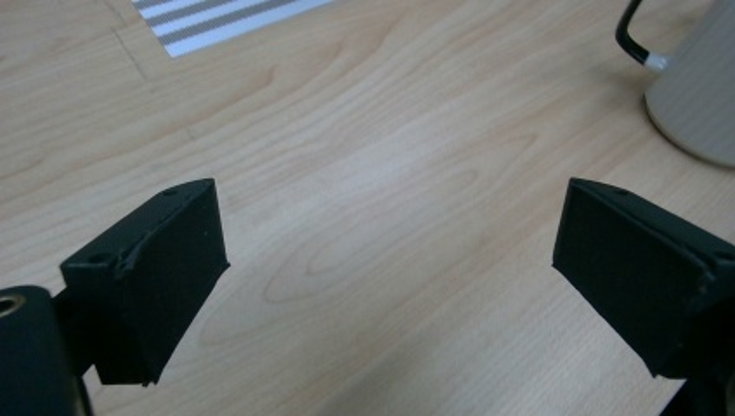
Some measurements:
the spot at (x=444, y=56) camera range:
25 centimetres
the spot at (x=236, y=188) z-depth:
19 centimetres
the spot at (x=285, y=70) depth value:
23 centimetres
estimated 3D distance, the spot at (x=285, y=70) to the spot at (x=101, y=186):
12 centimetres
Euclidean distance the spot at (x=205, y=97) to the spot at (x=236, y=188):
7 centimetres
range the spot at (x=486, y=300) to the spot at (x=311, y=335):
8 centimetres
